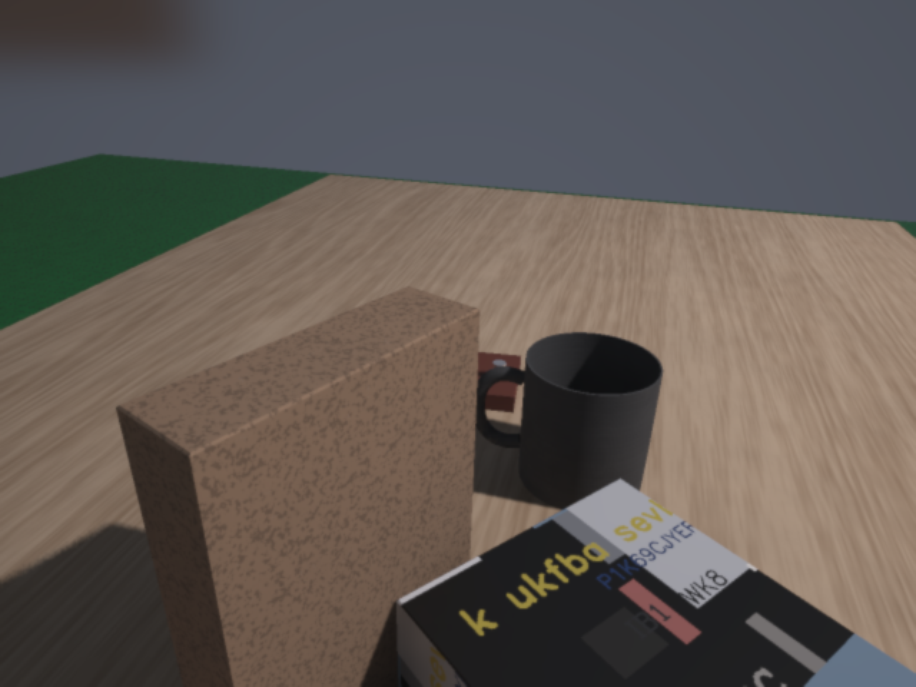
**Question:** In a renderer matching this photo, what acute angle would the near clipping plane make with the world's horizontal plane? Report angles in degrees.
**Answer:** 64°.

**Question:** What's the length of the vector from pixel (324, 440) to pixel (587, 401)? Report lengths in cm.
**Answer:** 21.0 cm.

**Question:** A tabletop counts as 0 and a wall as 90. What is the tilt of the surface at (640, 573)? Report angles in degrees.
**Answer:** 0°.

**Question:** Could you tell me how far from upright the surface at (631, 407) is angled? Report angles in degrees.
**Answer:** 0°.

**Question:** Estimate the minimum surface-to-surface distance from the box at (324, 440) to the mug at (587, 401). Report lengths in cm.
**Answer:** 10.7 cm.

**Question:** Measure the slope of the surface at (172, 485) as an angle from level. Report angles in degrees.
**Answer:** 90°.

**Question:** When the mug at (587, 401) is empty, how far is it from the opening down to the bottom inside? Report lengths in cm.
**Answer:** 8.5 cm.

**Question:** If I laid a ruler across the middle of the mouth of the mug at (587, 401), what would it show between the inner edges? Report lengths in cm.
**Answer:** 8.4 cm.

